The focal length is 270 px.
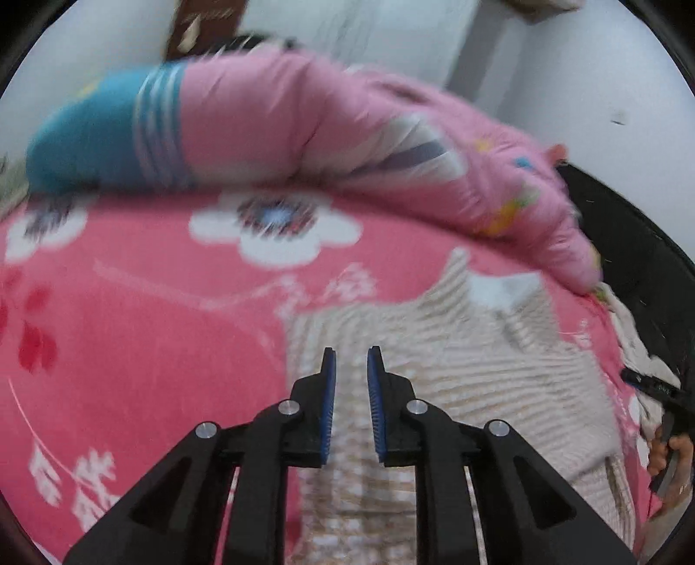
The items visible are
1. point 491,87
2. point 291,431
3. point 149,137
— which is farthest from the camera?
point 491,87

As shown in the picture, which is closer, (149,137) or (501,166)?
(149,137)

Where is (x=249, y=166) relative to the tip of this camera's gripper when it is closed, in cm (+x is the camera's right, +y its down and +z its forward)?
(-12.3, -19.1, 15.8)

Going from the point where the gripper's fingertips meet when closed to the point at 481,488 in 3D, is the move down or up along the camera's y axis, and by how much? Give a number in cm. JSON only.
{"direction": "down", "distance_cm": 2.4}

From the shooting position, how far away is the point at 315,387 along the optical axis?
0.095 m

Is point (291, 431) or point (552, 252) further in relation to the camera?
point (552, 252)

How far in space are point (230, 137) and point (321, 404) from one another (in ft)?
0.995

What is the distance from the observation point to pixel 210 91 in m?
0.217

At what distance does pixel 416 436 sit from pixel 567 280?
0.520 metres

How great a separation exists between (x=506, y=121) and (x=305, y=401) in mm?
2349

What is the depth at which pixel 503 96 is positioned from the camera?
155.9cm

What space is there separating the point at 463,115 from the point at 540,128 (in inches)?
52.25

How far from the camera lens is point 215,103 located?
0.734 ft

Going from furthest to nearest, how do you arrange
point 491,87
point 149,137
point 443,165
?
point 491,87
point 443,165
point 149,137

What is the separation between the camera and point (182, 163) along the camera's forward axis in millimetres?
262

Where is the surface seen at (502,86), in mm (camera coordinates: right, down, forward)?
(1370, -1830, 1539)

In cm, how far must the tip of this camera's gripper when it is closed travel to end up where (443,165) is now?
31.4

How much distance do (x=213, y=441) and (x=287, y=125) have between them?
0.320 m

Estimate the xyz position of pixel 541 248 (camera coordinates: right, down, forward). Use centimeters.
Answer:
(34.5, -7.8, 38.4)

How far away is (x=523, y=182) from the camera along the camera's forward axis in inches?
14.14

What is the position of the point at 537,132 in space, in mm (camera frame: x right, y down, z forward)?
(1173, -994, 1121)

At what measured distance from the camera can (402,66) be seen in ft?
4.214

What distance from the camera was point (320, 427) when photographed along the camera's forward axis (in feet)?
0.247

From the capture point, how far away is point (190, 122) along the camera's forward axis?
22.2 cm

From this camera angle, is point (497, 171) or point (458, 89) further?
point (458, 89)

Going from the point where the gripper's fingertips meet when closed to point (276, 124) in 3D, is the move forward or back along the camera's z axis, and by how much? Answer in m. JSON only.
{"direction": "forward", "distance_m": 0.130}

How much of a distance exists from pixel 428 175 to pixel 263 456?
0.362m
